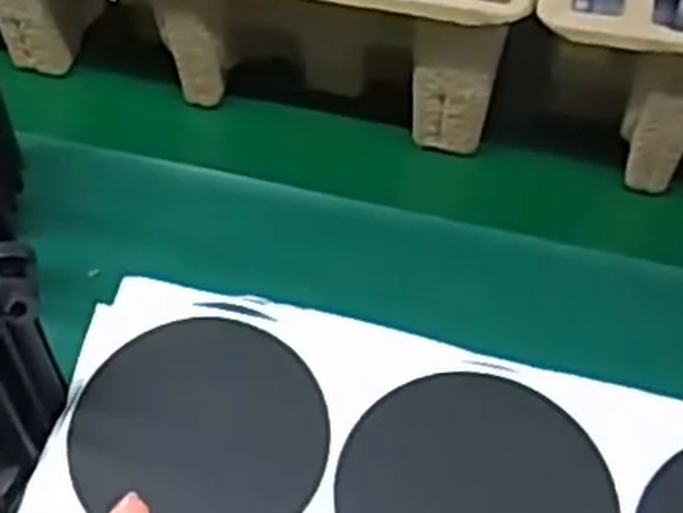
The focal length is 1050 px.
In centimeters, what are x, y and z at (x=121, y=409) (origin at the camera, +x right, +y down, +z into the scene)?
(-8.3, 5.8, 39.6)

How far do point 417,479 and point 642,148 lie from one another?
0.209 metres

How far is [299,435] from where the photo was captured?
0.393 m

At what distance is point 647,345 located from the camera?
495 mm

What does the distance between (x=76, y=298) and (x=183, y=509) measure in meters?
0.142

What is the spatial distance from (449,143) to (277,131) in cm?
9.4

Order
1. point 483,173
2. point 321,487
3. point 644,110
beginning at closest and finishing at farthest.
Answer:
point 321,487, point 644,110, point 483,173

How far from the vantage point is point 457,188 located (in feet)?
1.842

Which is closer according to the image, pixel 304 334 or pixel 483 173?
pixel 304 334

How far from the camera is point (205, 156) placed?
0.570 m

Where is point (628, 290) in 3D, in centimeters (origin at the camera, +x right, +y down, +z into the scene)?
(12.9, 1.4, 49.5)

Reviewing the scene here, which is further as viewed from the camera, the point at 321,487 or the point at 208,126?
the point at 208,126

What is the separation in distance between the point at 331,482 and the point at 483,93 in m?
0.206

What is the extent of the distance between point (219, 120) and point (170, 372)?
0.198 m

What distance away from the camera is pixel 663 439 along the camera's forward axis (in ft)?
1.284

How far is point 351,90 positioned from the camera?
56.1 centimetres

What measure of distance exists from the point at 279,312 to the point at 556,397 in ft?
0.357

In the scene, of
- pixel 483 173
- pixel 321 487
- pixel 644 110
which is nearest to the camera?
pixel 321 487

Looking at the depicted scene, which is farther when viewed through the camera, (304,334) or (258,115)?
(258,115)

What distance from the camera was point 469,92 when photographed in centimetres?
49.9

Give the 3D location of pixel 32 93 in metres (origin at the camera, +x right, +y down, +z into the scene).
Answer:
(-0.174, -0.091, 0.576)

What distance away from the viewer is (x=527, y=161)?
554 millimetres

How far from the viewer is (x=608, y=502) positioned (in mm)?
381
